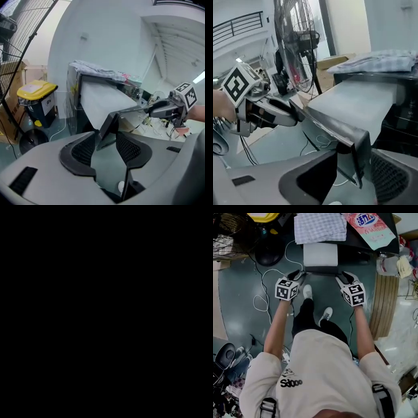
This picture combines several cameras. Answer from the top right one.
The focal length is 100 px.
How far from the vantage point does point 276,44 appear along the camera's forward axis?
346.9 cm

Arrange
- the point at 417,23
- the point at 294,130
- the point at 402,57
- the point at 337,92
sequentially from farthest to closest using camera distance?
the point at 294,130 > the point at 417,23 > the point at 337,92 > the point at 402,57

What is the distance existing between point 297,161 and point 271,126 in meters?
0.202

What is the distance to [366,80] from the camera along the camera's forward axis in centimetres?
22.5

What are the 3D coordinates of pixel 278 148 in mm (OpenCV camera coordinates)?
(-562, 634, 1415)

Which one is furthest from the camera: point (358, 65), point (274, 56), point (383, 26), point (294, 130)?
point (274, 56)

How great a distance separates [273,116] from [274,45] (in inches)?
166.00

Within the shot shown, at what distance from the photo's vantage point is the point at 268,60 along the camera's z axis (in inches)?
168.89

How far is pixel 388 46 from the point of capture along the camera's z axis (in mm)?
635

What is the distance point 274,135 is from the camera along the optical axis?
171.1cm

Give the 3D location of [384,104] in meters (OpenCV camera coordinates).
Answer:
(0.116, 0.003, 0.142)

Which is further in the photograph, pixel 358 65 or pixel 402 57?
pixel 358 65

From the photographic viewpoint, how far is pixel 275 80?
391.2cm

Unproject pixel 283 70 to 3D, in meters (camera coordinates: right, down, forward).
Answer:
(-0.953, -0.900, 2.940)

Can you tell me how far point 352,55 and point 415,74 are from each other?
129.8cm

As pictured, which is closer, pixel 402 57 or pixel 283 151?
pixel 402 57

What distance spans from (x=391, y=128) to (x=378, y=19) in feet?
3.135

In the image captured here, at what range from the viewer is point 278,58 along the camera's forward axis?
9.337ft

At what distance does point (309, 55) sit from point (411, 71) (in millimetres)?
741

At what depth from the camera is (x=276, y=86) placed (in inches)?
148.72

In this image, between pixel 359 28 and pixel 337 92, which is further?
pixel 359 28

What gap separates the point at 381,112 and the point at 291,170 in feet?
0.466

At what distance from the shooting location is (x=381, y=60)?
17.4 centimetres
